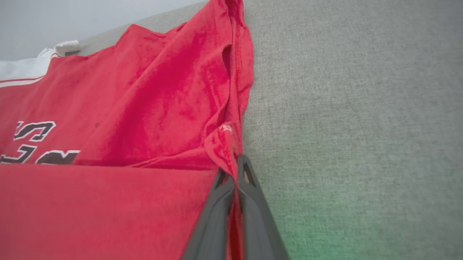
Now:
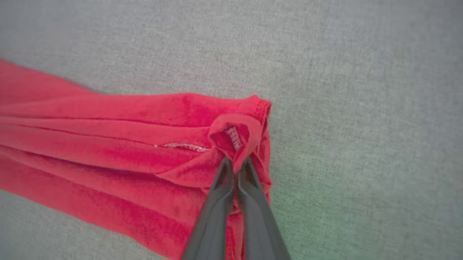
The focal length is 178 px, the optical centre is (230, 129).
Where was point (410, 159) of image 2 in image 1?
[414, 183]
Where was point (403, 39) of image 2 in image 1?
[353, 57]
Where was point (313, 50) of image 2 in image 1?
[269, 97]
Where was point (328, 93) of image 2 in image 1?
[298, 136]
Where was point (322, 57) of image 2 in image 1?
[280, 101]
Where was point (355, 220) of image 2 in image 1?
out of view
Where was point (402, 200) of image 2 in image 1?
[425, 237]
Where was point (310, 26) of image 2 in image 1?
[260, 76]
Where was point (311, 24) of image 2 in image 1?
[261, 73]
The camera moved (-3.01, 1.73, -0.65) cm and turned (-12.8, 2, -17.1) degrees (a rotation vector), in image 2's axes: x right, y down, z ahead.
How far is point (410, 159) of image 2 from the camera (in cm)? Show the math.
Match in image 1: (414, 183)
Lens distortion: too large to triangulate
Depth by eye: about 11.8 cm
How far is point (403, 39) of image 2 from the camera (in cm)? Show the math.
Match in image 1: (353, 57)
Lens distortion: too large to triangulate
Depth by eye: about 14.2 cm
